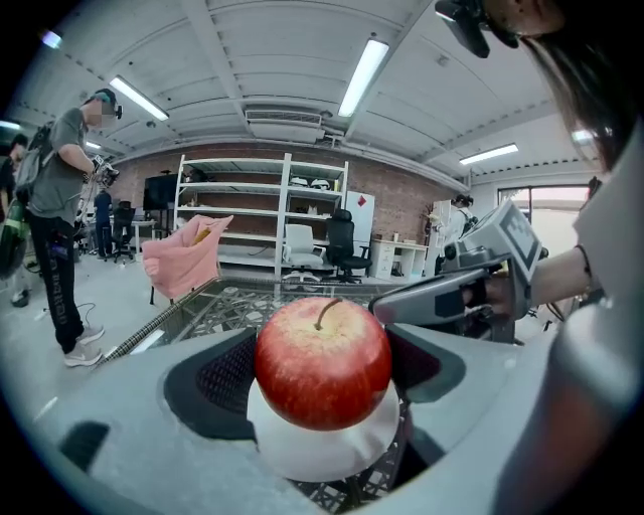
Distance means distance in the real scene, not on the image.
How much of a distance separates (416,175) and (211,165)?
4.65 metres

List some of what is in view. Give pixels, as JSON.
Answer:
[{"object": "plate", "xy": [323, 455]}, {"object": "apple", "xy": [323, 362]}]

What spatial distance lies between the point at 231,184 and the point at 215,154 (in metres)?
1.38

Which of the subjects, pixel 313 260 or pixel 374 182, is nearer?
pixel 313 260

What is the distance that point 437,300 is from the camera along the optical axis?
3.93 inches

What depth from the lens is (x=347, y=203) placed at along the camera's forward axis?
8.314 feet

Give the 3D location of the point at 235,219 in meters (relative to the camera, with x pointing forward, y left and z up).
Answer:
(2.826, 1.770, 0.710)

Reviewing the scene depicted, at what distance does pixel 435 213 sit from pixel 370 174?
2.04m

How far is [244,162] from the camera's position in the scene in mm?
2221

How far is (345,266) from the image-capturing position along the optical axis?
6.323ft

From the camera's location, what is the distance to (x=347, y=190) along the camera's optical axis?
3.14 metres

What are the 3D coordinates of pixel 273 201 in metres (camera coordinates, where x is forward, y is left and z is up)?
(2.908, 1.000, 1.072)

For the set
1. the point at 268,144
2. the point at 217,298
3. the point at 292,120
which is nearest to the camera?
the point at 217,298

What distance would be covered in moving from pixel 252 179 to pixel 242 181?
22.0 cm

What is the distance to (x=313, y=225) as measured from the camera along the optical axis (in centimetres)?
303.2

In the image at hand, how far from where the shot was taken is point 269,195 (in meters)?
2.88

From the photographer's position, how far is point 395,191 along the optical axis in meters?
3.30

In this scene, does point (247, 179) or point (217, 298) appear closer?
point (217, 298)
